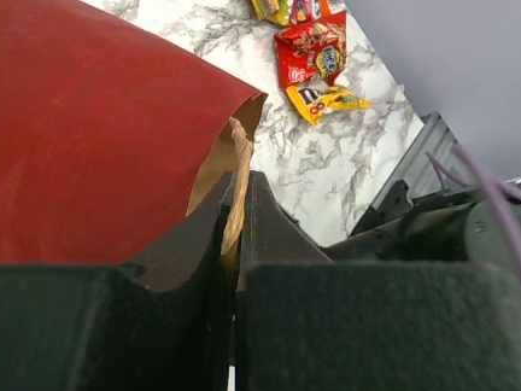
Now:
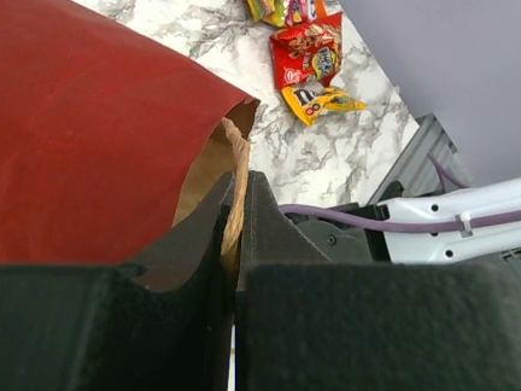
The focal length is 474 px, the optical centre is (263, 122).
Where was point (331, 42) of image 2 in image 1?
[335, 41]
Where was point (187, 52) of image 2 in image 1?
[192, 51]
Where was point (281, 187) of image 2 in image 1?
[285, 187]
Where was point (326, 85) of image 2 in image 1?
[330, 83]
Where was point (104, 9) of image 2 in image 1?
[108, 8]
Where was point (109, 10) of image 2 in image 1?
[113, 9]
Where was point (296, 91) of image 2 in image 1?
[300, 90]
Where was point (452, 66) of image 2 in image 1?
[457, 65]
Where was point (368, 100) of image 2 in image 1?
[372, 99]
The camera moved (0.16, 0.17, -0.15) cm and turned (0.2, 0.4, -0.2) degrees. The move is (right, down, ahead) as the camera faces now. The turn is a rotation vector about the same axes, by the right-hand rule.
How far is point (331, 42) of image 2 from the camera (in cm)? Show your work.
Match in image 1: (335, 41)
Lens distortion: small
Corrected for the turn = (335, 41) rotated by (-0.2, -0.4, 0.2) degrees = (332, 43)
Parallax in x = 332 - 331 = 1 px, too small to triangulate
Estimated depth ≈ 67.8 cm
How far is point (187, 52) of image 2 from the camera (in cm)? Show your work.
Match in image 1: (192, 51)
Lens distortion: small
Corrected for the turn = (192, 51) rotated by (-0.2, -0.4, 0.2) degrees = (189, 52)
Parallax in x = 189 - 187 = 2 px, too small to triangulate
Estimated depth ≈ 58.5 cm
